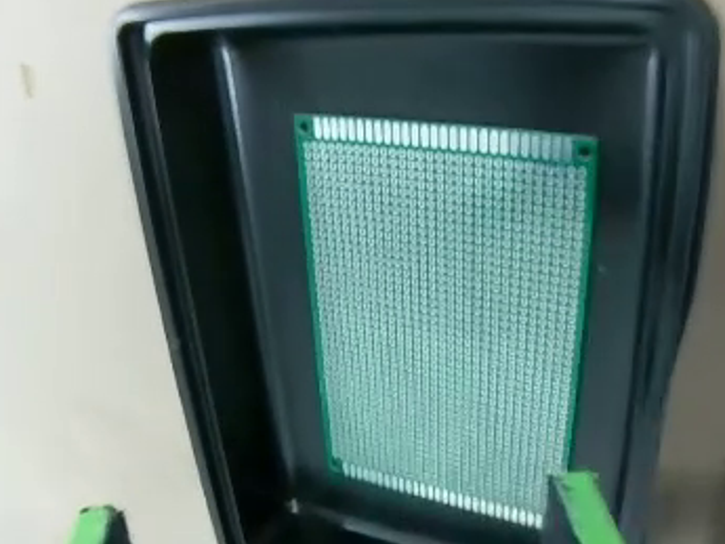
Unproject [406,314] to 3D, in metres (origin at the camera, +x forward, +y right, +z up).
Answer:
(0.207, 0.012, -0.011)

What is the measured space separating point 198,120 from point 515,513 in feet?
0.477

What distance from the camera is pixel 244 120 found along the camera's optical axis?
20.4 centimetres

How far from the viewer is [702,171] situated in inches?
5.04

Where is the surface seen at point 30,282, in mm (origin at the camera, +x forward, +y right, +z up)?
(288, -134, -3)

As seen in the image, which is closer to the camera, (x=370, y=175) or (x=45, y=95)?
(x=370, y=175)

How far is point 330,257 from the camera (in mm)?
211

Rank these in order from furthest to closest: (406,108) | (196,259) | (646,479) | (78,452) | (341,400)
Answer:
(78,452), (341,400), (196,259), (406,108), (646,479)

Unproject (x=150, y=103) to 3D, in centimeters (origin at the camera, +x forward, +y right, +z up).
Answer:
(18.2, -5.3, 4.2)

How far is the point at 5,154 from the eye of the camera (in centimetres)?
26.5

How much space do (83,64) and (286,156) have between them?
82mm

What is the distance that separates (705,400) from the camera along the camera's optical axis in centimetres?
17.6

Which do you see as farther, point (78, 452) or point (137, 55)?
point (78, 452)

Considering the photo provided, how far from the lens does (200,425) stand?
22.1 centimetres

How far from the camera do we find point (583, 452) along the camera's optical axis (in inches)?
7.77

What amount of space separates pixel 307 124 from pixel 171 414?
5.31 inches

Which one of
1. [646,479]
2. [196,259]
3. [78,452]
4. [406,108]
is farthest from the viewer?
[78,452]

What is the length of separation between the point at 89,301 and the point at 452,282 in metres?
0.148

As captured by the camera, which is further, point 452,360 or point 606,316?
point 452,360

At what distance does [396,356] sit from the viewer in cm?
21.4

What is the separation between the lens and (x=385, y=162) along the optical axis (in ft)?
0.627

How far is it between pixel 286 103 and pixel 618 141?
86mm

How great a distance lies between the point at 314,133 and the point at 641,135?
0.084 meters
